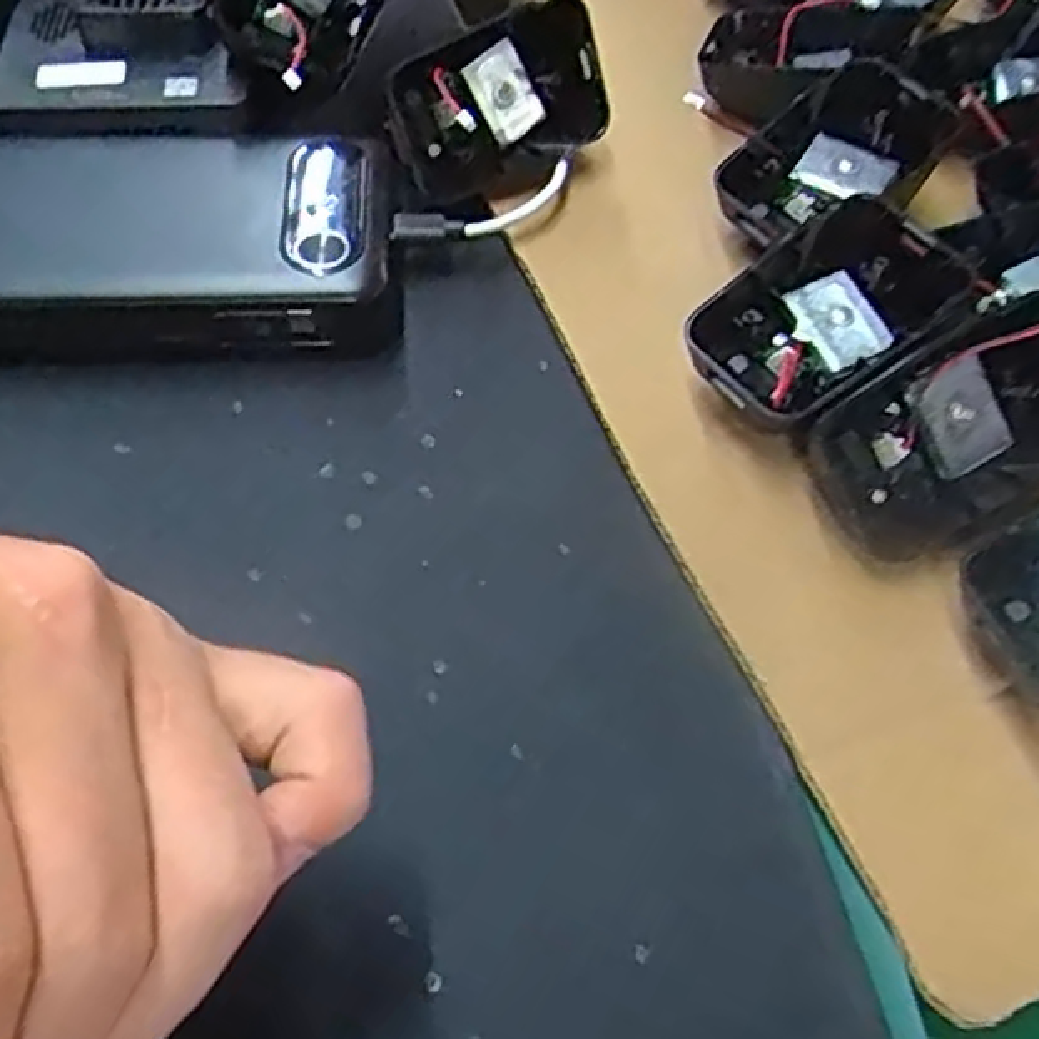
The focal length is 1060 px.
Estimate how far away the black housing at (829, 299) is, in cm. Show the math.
Opposite edges: (715, 390), (931, 234)
True size ≈ 7.0 cm
Size in pixels = sqrt((931 - 715)^2 + (390 - 234)^2) = 266 px
Distance from the camera = focal length * true size / size in pixels = 1060 * 7.0 / 266 = 27.9 cm
